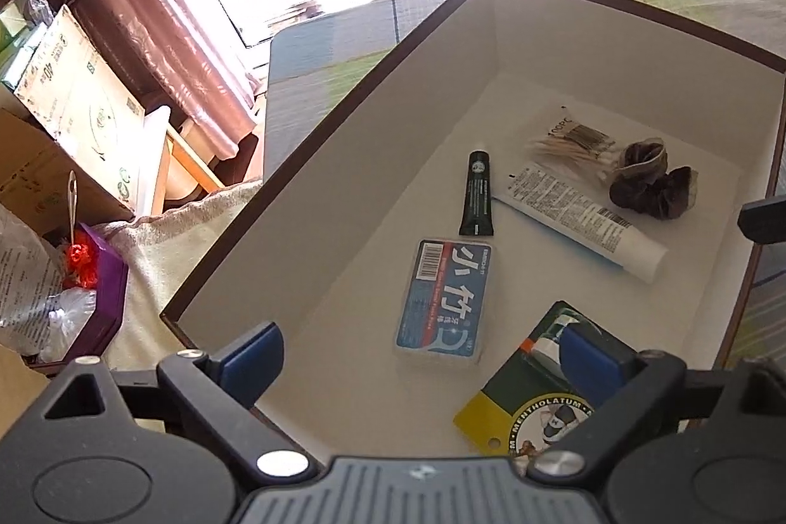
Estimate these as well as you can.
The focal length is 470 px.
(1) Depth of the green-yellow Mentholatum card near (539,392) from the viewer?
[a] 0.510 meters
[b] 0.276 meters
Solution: [b]
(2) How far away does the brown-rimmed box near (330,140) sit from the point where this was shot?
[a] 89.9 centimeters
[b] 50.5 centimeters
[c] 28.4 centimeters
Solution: [c]
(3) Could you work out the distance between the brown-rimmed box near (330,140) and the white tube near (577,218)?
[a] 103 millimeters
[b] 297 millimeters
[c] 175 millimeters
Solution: [c]
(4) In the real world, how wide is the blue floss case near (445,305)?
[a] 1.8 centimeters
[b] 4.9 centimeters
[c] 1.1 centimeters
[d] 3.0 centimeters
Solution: [b]
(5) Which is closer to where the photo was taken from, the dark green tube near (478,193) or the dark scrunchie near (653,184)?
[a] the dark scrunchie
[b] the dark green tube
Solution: [a]
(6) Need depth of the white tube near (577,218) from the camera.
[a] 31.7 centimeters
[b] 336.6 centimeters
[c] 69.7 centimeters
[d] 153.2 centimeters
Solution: [a]
